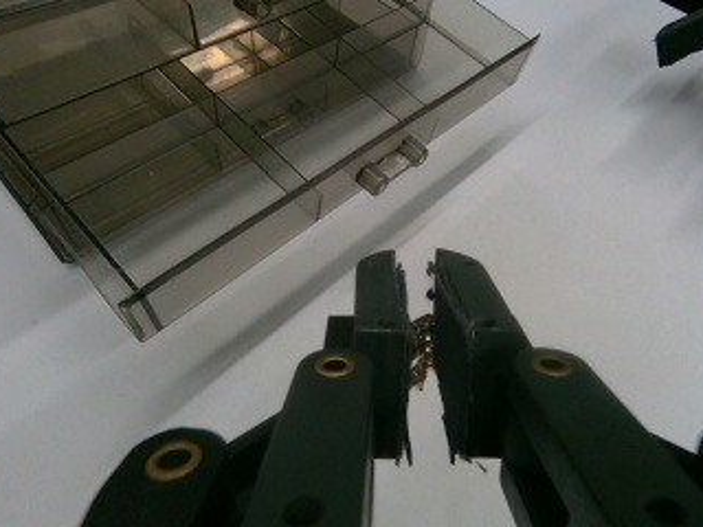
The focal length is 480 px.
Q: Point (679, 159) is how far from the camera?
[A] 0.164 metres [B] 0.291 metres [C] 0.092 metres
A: [B]
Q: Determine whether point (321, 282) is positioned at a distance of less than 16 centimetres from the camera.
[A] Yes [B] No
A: [B]
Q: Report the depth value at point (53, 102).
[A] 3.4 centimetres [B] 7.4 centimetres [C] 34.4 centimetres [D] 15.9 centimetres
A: [D]
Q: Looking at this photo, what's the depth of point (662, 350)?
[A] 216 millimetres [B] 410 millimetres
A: [A]
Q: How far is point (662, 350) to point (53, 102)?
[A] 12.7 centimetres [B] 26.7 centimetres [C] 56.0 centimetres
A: [B]
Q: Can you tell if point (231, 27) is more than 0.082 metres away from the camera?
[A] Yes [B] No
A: [A]
